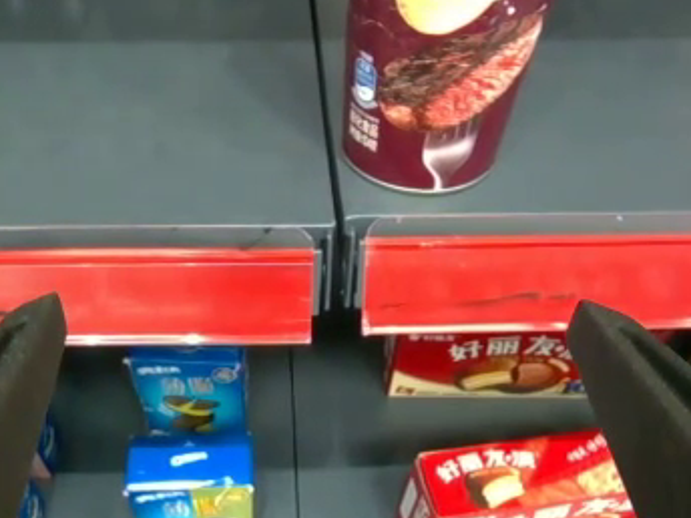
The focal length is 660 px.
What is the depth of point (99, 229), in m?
0.256
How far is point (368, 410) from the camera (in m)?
0.652
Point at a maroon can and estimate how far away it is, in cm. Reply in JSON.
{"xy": [444, 31], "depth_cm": 21.6}
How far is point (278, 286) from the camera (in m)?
0.260
